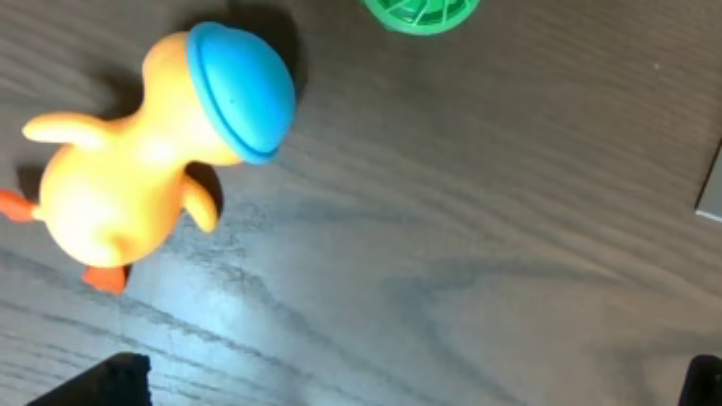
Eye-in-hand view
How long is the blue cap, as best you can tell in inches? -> 2.0 inches.
